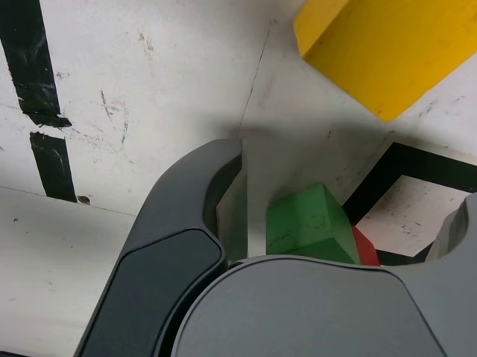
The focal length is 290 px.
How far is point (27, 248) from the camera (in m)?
0.243
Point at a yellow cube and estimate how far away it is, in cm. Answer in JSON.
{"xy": [391, 48], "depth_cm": 8.4}
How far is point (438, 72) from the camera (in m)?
0.088
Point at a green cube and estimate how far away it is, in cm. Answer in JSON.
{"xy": [309, 227], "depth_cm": 15.3}
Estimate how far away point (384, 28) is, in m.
0.080
